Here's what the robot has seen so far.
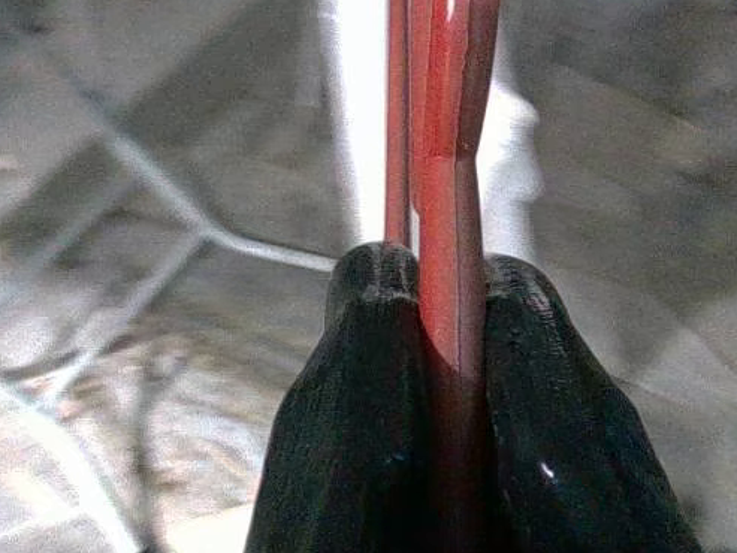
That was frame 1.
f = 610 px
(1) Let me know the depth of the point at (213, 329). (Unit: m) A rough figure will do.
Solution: 1.00
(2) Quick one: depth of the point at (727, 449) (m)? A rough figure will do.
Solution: 0.78
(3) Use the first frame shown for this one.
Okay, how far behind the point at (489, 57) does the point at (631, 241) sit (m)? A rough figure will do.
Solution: 0.88
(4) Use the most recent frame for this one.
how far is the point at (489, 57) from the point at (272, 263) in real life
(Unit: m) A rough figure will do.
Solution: 1.00
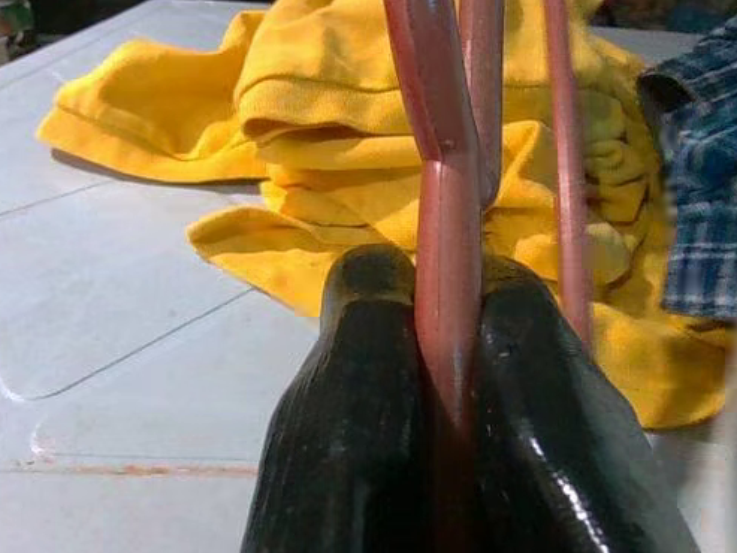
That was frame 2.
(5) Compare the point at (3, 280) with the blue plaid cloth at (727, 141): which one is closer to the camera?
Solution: blue plaid cloth at (727, 141)
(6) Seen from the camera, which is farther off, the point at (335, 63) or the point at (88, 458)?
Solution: point at (335, 63)
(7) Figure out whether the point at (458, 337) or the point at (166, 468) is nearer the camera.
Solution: point at (458, 337)
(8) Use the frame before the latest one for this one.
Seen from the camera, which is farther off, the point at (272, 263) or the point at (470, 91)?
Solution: point at (272, 263)
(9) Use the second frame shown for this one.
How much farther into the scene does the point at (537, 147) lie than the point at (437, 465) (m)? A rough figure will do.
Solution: 0.15
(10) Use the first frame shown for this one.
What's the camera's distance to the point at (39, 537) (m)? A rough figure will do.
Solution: 0.86
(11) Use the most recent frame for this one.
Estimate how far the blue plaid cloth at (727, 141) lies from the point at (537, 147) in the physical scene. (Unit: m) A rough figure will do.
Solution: 0.06
